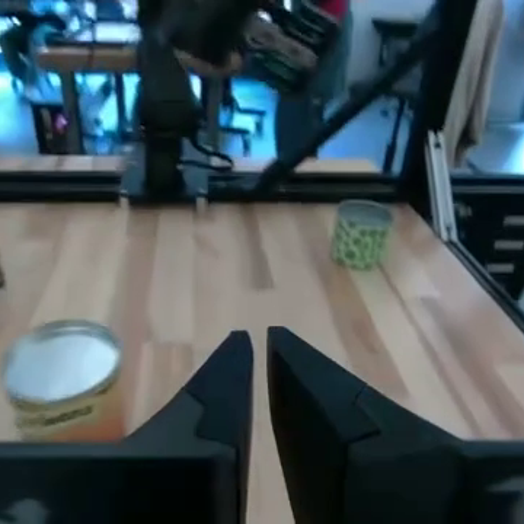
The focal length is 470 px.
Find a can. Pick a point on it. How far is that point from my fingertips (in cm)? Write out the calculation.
Where the fingertips would meet: at (256, 348), depth ≈ 11.0 cm
Can: at (60, 371), depth ≈ 26.9 cm
Forward = object depth − fingertip depth = 26.9 − 11.0 = 15.9 cm
Right of the fingertips ≈ -9.7 cm
Down from the fingertips ≈ 4.1 cm
Distance = √(forward² + right² + down²) = √(15.9² + (-9.7)² + 4.1²) = 19.1 cm
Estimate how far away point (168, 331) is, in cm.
44.7
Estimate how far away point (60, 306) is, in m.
0.474
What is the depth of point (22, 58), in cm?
338.4
